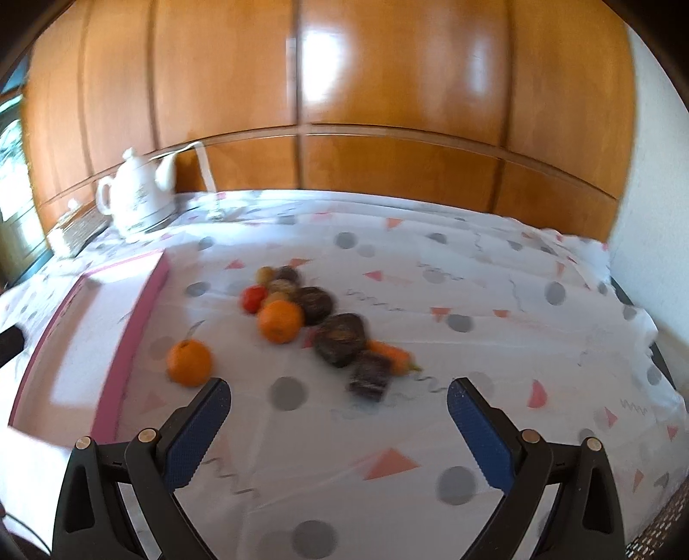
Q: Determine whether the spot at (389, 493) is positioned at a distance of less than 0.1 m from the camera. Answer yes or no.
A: no
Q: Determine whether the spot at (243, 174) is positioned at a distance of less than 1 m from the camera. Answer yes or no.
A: yes
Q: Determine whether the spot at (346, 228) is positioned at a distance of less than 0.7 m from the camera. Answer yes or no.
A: yes
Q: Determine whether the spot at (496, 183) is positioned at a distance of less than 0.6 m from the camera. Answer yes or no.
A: yes
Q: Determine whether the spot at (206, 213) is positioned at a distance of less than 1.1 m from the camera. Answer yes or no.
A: yes
